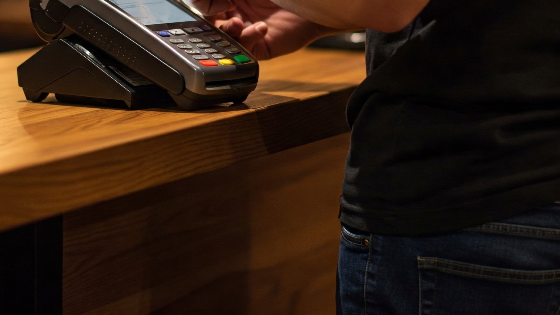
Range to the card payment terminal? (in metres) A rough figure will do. About 0.93 metres
